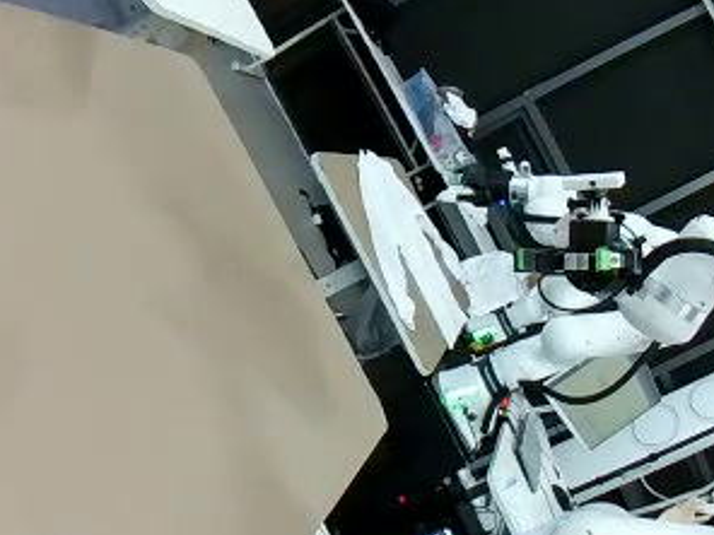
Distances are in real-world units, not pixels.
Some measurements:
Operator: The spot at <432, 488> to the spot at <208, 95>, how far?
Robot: 4.3 ft
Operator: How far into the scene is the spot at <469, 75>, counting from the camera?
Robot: 14.6 ft
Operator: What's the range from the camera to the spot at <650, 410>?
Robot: 10.4 ft
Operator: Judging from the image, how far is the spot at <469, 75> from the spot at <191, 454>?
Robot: 13.1 ft
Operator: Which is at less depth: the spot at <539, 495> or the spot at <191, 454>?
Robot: The spot at <191, 454>
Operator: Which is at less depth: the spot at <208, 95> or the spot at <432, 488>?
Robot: The spot at <208, 95>
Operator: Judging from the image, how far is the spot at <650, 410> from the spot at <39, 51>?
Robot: 9.5 ft
